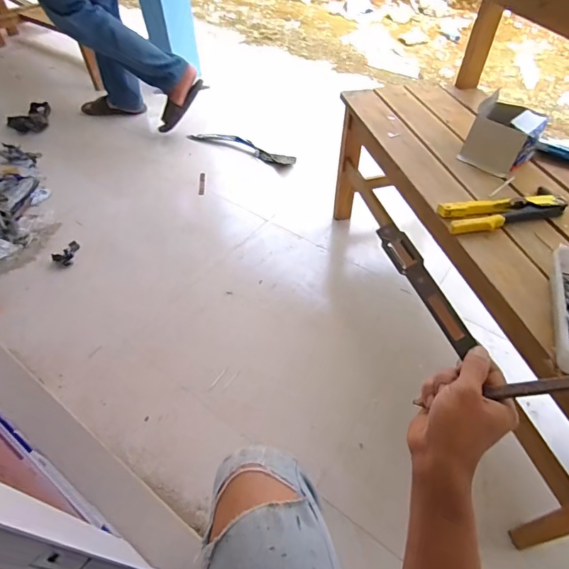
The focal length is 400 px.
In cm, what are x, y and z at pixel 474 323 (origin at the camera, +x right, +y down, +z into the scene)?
(52.2, 10.4, 108.7)

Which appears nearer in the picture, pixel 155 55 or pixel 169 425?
pixel 169 425

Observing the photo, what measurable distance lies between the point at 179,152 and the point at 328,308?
39.41 inches

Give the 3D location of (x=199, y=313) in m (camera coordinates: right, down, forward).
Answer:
(-0.238, 0.078, 1.144)

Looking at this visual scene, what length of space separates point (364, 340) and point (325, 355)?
0.111m

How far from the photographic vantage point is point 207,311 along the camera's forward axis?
115.0 centimetres

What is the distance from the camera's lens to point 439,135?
95.5cm

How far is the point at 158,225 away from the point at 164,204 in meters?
0.115

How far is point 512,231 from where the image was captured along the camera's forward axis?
726 millimetres

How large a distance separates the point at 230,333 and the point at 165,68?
1.210 metres

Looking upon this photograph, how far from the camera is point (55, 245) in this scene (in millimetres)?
1289

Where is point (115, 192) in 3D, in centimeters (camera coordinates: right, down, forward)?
(-63.1, -34.7, 151.2)

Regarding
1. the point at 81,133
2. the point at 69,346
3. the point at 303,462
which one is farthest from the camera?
the point at 81,133

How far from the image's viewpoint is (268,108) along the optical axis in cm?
207.8

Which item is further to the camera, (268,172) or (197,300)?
(268,172)

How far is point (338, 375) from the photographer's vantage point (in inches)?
40.77

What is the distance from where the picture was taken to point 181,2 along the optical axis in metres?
1.865

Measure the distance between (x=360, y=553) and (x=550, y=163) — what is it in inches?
36.40

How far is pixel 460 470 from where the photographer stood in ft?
1.149

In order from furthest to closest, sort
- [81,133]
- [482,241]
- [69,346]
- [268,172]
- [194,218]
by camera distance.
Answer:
1. [81,133]
2. [268,172]
3. [194,218]
4. [69,346]
5. [482,241]

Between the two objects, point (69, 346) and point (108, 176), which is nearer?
point (69, 346)

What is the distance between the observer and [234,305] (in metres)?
1.167

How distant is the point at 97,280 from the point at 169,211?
0.363 meters
